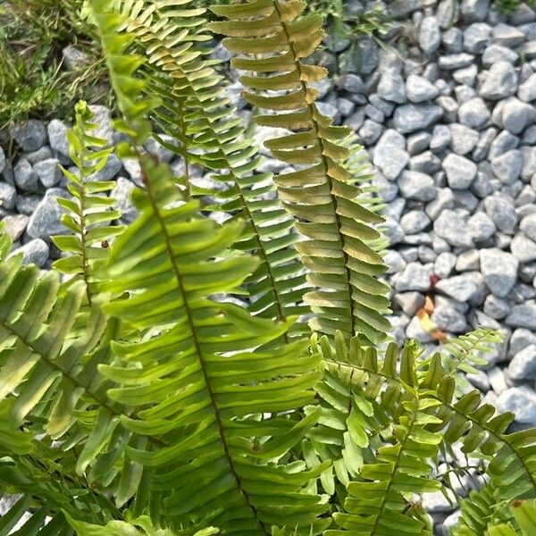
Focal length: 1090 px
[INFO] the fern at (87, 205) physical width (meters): 0.04
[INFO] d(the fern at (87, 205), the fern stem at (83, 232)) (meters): 0.02
